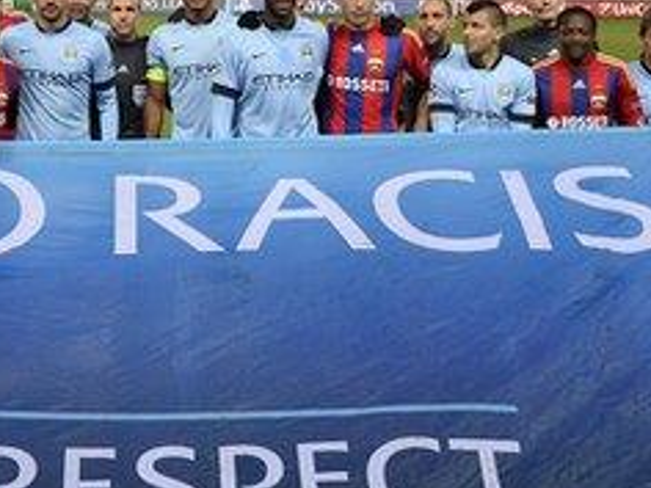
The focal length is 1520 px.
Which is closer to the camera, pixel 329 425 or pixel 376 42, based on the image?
pixel 329 425

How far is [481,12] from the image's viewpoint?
6.92 metres

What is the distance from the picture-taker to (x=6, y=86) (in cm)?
667

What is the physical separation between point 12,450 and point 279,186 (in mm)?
1179

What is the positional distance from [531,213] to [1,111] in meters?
2.97

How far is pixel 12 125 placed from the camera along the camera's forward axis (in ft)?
22.2

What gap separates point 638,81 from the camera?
22.8ft

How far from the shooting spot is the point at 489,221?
450cm

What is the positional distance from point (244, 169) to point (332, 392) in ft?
2.72

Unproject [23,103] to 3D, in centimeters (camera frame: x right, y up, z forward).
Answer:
(-137, 64, 681)

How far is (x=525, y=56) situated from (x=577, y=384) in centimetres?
399

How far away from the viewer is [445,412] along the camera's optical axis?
408 cm

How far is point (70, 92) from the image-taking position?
6791 mm

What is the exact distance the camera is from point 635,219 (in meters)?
4.56

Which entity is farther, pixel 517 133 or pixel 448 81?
pixel 448 81

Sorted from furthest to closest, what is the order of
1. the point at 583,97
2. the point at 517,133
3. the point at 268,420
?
1. the point at 583,97
2. the point at 517,133
3. the point at 268,420

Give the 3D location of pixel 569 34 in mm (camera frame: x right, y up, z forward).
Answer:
(1016, 882, 6581)

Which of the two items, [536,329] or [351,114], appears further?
[351,114]

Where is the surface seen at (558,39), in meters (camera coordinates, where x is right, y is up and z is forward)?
(1.08, 0.96, 7.32)

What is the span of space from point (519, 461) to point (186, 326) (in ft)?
3.10

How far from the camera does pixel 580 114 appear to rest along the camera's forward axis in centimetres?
661

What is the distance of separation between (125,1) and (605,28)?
27386 millimetres

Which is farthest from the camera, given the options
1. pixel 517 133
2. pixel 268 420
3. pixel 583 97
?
pixel 583 97
